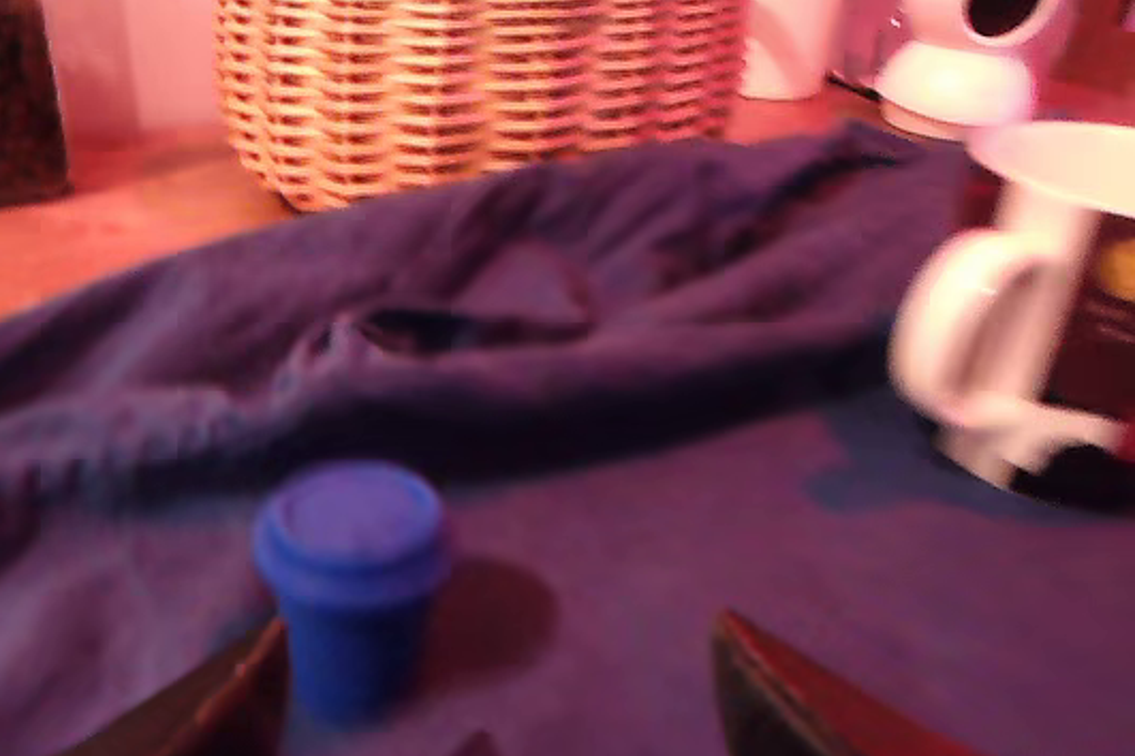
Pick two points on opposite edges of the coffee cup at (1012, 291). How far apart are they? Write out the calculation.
True size ≈ 9.9 cm
Edges: (1012, 124), (1012, 485)
Size in the image = 485 - 124 = 361 px
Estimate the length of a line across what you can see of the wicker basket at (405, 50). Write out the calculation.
True size ≈ 21.0 cm
Edges: (219, 61), (742, 61)
Size in the image = 742 - 219 = 523 px
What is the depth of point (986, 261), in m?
0.22
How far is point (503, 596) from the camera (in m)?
0.21
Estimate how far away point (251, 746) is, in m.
0.11
